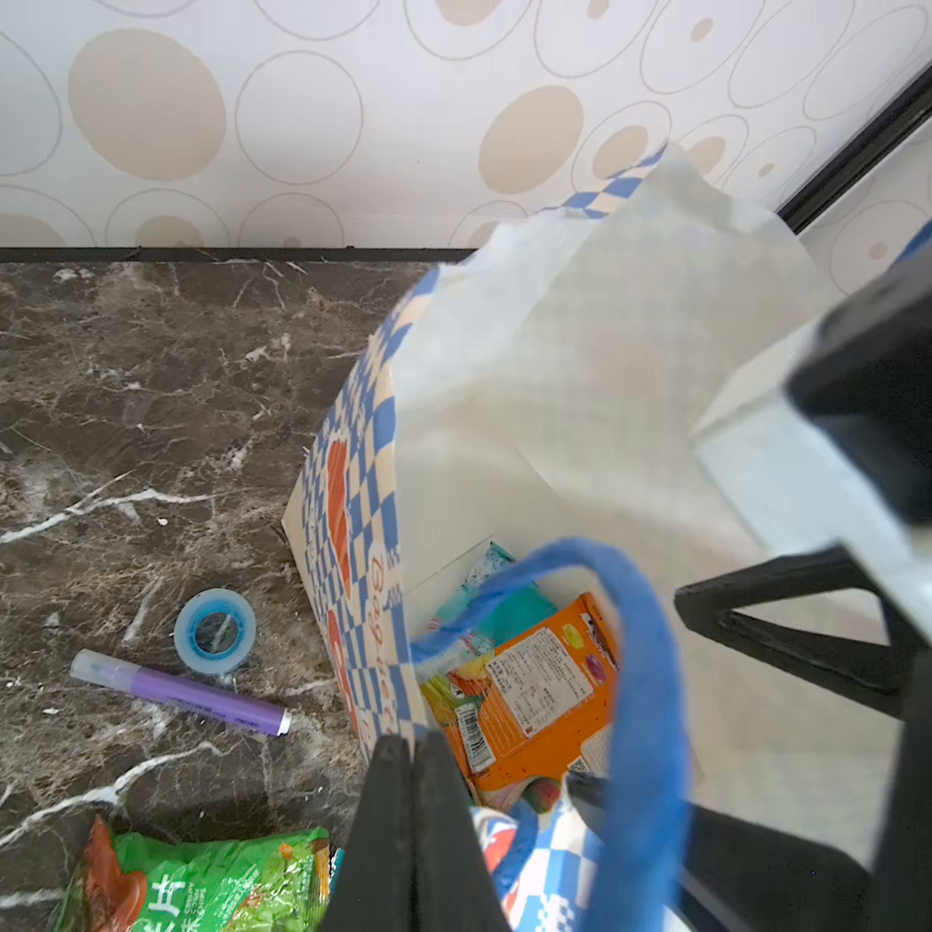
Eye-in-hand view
Operator: Which vertical line of a 3x3 composition grid lies farther from the green snack packet @ (144, 885): right or left?
Robot: Right
Operator: From the camera's perspective, if the gripper moves sideways to knock the green snack packet @ (144, 885) aside, is the gripper side farthest from the green snack packet @ (144, 885) its left or right?
Robot: Right
